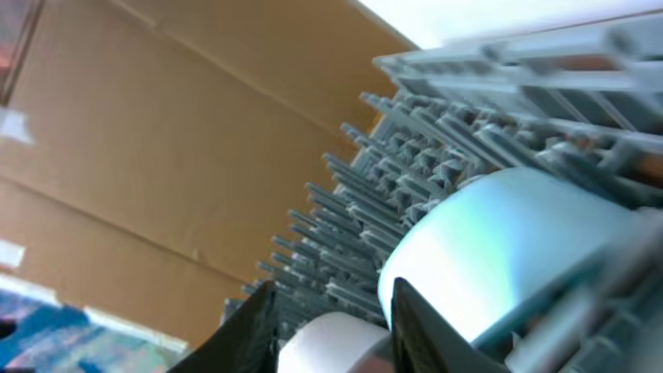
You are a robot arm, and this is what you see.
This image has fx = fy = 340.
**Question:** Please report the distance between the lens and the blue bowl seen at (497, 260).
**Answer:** 11cm or so.

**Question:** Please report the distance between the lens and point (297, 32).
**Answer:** 61cm or so.

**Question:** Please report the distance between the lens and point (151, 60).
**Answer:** 59cm or so.

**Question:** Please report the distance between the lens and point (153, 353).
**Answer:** 78cm or so.

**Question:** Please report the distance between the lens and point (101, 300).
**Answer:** 73cm or so.

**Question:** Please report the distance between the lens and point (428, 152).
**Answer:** 40cm or so.

